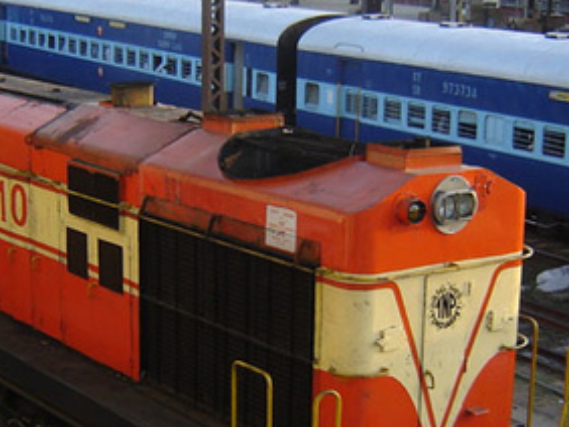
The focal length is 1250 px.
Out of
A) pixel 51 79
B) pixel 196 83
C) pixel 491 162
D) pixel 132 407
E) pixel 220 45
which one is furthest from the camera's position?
pixel 51 79

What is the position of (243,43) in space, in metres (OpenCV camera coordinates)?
(-0.84, -3.43, 25.36)

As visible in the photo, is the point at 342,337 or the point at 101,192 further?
the point at 101,192

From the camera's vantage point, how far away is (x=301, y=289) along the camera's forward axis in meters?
7.89

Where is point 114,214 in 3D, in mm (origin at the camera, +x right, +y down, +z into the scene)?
(-1318, 7, 9599)

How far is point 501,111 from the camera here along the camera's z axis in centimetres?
1975

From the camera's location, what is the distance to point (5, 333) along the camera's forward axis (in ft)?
35.7

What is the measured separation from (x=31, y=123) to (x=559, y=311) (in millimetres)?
8536

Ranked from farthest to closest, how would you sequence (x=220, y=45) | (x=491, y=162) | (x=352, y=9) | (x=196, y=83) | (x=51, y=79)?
(x=352, y=9), (x=51, y=79), (x=196, y=83), (x=491, y=162), (x=220, y=45)

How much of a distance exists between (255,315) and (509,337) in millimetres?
1714

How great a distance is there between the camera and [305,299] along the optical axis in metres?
7.87

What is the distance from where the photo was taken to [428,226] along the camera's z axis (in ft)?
25.2

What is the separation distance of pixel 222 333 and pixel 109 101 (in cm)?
320

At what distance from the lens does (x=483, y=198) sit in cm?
799

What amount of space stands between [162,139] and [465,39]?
12.4 meters

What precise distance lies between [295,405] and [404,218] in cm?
149

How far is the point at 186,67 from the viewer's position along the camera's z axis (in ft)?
86.2

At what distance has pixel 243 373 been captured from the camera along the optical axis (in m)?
8.44

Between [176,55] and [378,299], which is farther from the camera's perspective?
[176,55]

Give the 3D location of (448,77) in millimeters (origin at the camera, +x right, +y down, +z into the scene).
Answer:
(2681, -2218, 20665)

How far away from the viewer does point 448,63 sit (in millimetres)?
20646

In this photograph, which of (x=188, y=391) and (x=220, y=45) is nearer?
(x=188, y=391)

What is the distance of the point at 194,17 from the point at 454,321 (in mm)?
18973
